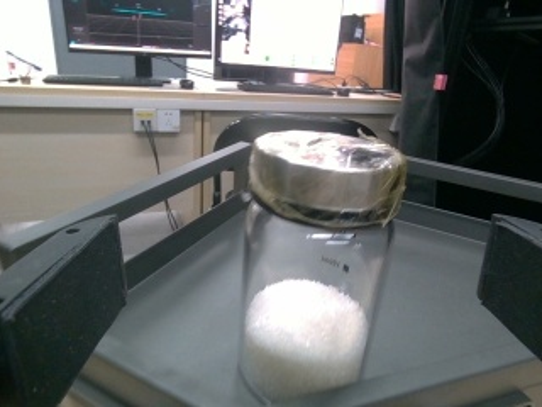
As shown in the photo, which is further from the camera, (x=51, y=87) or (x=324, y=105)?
(x=324, y=105)

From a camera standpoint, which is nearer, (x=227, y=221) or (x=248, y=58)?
(x=227, y=221)

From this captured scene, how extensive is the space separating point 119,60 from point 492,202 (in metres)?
1.721

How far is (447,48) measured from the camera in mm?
1357

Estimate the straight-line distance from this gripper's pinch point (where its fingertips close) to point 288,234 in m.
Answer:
0.019

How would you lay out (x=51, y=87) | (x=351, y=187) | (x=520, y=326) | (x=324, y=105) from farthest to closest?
(x=324, y=105)
(x=51, y=87)
(x=351, y=187)
(x=520, y=326)

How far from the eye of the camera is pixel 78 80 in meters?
1.451

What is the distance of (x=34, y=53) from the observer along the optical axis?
224.8cm

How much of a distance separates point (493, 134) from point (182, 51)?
4.435 ft

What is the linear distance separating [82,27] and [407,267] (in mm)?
1708

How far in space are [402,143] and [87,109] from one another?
4.075ft

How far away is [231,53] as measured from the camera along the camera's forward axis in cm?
171.9

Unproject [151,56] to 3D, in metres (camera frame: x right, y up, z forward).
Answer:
(-0.543, 0.665, 1.658)

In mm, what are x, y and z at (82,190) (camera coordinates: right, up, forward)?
(-739, 49, 1422)

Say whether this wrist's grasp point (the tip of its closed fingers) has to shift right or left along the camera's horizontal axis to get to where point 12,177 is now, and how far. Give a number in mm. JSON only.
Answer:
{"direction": "left", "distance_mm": 946}

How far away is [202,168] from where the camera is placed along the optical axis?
0.275 metres

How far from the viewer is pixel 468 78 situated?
1.422m

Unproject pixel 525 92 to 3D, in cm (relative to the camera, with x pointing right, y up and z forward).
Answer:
(91.5, 39.8, 133.0)

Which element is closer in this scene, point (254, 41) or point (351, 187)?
point (351, 187)

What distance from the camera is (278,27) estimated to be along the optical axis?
1.739 metres

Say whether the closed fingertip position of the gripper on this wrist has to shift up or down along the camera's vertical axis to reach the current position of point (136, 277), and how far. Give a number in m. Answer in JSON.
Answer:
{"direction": "down", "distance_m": 0.041}

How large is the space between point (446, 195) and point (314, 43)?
0.950m

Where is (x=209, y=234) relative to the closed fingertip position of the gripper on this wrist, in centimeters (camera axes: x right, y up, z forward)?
(-5.8, -1.8, 18.7)

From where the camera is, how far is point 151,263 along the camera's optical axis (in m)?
0.252

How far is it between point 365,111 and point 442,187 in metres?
0.487

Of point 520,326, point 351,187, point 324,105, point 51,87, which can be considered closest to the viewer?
point 520,326

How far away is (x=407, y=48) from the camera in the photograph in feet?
4.800
